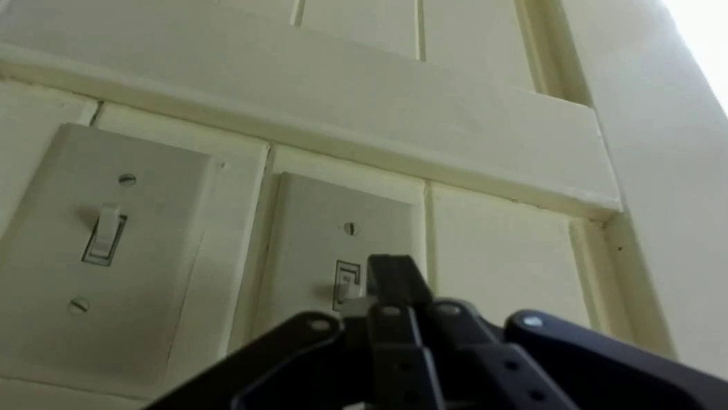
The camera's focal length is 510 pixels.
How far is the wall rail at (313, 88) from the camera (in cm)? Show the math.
True size ≈ 31.8 cm
Edges: (3, 13), (609, 161)
Apparent size = √((609 − 3)² + (161 − 13)²) = 624 px
Distance from the camera = focal length × true size ÷ apparent size = 510 × 31.8 ÷ 624 = 26.0 cm
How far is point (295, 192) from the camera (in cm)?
23.2
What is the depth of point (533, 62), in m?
0.353
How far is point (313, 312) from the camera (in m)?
0.122
